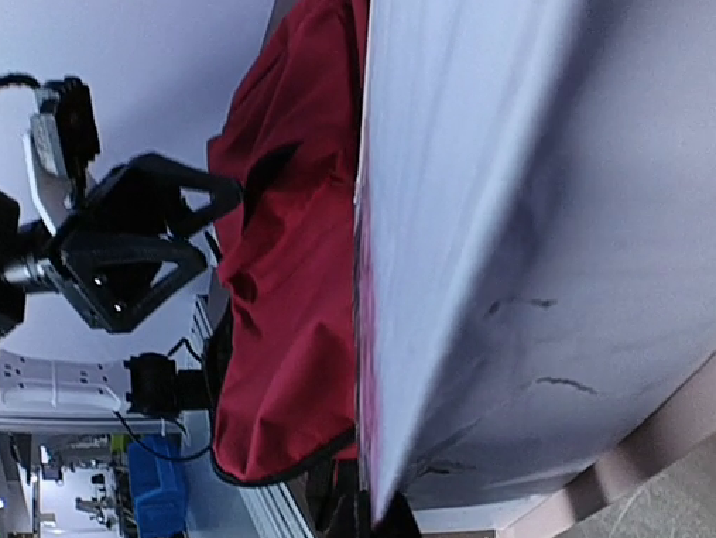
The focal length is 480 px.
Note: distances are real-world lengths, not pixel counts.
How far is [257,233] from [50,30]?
519mm

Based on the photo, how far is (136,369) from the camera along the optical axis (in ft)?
1.957

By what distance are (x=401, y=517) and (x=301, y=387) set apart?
0.249 metres

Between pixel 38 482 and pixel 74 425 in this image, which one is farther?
pixel 38 482

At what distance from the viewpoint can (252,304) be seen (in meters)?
0.444

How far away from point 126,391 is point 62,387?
0.087 meters

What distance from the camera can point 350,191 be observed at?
0.290 meters

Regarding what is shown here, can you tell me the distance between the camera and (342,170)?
0.944 ft

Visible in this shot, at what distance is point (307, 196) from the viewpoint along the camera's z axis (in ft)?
1.057

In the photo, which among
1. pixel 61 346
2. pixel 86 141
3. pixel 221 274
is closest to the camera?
pixel 86 141

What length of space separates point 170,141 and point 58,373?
0.397m

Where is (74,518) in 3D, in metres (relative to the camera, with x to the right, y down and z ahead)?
(-2.356, 2.082, 3.128)

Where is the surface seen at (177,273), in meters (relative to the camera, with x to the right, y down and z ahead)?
(-0.097, 0.003, 0.245)

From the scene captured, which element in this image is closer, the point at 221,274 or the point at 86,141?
the point at 86,141

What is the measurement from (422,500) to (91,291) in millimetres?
208

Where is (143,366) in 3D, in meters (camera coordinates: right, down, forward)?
(-0.294, 0.134, 0.604)

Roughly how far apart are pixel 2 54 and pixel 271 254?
21.97 inches

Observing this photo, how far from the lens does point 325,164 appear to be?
0.290m

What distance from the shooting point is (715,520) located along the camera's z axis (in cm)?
14.4

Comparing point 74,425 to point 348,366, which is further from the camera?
point 74,425

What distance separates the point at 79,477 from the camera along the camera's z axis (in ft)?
11.378

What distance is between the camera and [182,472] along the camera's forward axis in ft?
3.017

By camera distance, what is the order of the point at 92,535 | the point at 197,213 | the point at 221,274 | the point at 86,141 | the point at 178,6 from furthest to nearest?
the point at 92,535 → the point at 178,6 → the point at 221,274 → the point at 197,213 → the point at 86,141
